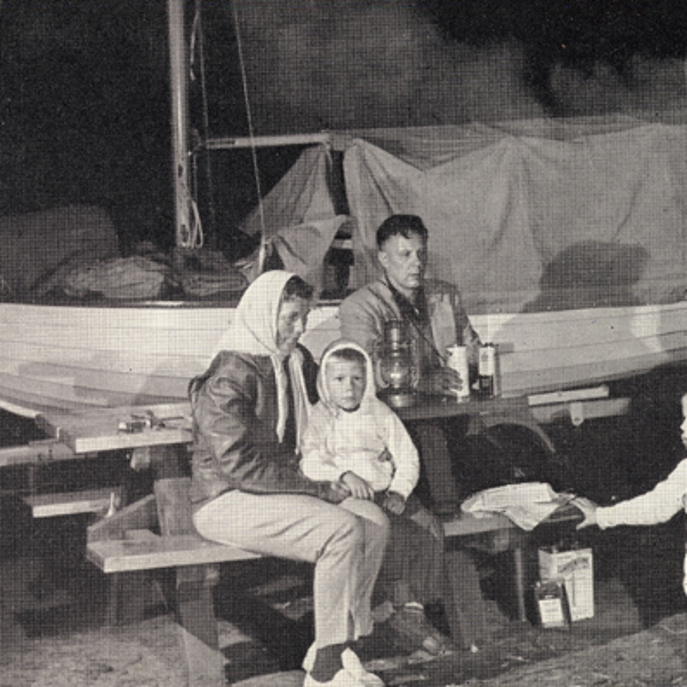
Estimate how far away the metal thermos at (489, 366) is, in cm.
655.7
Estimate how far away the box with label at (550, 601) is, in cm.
619.7
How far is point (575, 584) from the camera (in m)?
6.25
